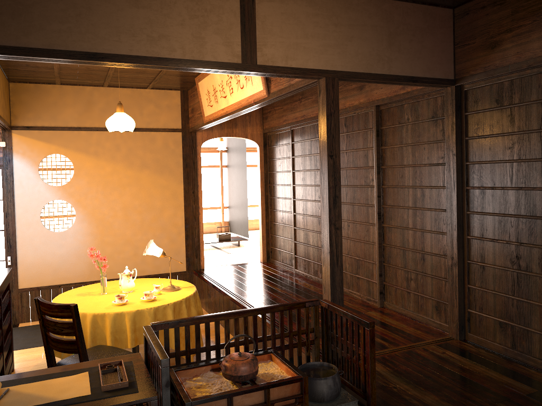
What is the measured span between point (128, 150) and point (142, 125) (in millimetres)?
398

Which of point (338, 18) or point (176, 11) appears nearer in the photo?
point (176, 11)

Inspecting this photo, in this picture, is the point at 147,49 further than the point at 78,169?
No

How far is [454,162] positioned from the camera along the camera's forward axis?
367 centimetres

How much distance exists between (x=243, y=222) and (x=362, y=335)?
7.86 metres

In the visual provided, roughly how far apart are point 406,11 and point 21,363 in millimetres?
4724

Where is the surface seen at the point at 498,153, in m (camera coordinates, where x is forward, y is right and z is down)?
(3.38, 1.64, -0.26)

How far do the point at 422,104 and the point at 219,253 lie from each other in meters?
5.07

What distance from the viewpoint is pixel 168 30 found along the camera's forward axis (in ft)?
9.08

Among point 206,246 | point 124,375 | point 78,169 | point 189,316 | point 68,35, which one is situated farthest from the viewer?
point 206,246

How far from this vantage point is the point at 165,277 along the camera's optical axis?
6651 millimetres

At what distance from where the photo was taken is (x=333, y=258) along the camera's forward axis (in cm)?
323

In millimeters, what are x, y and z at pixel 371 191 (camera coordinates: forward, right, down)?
(4740, 1019, 17)

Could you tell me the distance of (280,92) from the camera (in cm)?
386

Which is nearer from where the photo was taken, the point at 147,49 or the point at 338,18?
the point at 147,49

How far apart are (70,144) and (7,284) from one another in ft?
8.23

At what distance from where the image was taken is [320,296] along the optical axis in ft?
16.9

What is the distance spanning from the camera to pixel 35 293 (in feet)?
19.7

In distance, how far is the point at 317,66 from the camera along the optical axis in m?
3.17

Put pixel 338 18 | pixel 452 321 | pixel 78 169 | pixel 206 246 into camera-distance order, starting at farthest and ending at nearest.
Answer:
pixel 206 246 → pixel 78 169 → pixel 452 321 → pixel 338 18

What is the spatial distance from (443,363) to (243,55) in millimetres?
2494

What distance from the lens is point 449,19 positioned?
3624mm

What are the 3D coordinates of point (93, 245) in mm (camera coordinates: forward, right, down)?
(6267, -2372, 743)
